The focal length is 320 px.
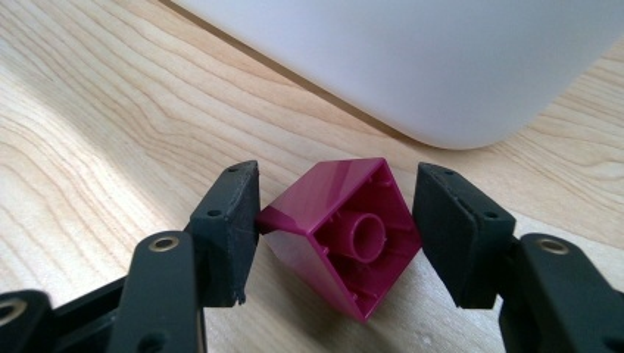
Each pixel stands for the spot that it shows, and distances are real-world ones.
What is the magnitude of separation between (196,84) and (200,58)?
0.68 inches

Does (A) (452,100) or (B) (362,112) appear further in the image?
(B) (362,112)

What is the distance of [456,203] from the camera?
76 millimetres

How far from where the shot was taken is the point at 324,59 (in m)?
0.12

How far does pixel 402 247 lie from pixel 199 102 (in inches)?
4.27

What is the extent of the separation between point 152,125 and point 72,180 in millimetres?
37

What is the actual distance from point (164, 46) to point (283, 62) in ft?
0.23

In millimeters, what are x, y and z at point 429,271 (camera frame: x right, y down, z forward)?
(40, 32, 108)

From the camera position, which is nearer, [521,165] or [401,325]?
[401,325]

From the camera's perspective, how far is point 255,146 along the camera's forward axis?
5.26 inches

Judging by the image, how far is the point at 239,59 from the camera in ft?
0.52

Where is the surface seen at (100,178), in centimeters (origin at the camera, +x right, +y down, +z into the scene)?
(-8.4, 0.1, 12.7)

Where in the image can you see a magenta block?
(339, 230)

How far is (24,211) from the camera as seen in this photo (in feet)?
0.40

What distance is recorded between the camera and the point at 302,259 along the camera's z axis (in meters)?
0.08

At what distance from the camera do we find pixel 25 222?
0.12m

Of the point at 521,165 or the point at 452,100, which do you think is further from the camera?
the point at 521,165

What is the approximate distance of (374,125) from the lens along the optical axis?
13.8 centimetres
